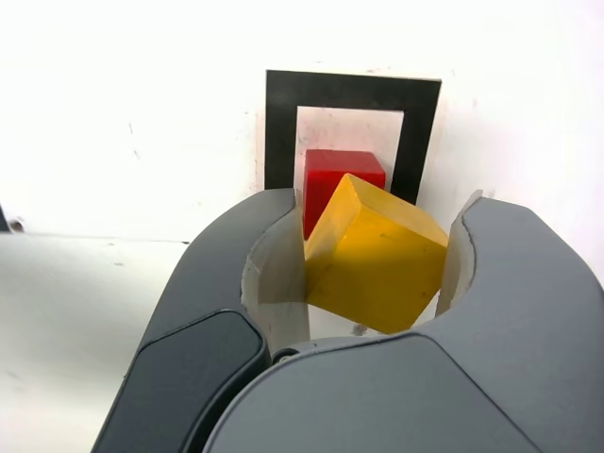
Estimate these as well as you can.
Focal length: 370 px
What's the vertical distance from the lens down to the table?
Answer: Approximately 0.217 m
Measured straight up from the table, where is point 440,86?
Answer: Approximately 0.000 m
